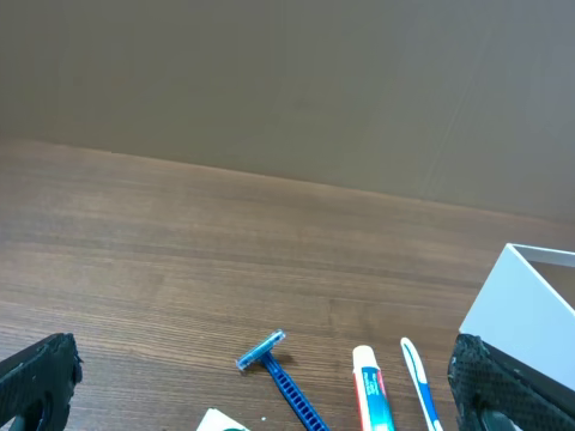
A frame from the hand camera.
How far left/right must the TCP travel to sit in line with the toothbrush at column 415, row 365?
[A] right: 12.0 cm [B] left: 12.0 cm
A
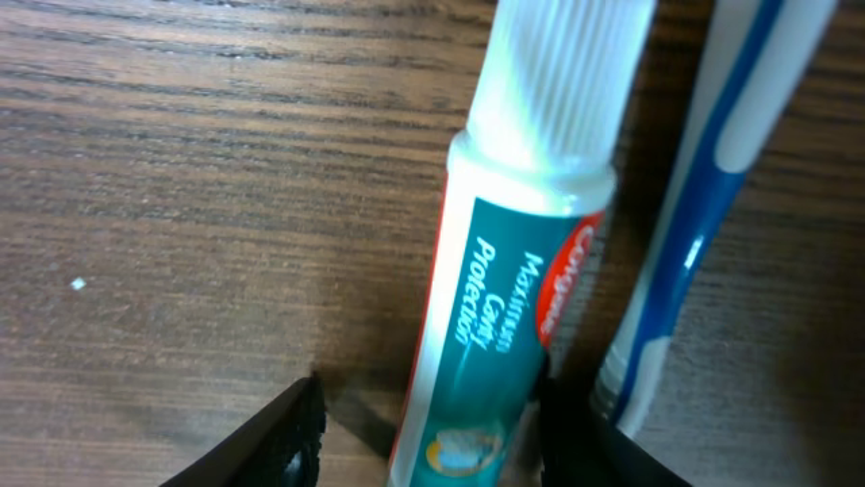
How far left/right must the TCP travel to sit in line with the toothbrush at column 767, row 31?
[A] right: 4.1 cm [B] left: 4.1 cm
A
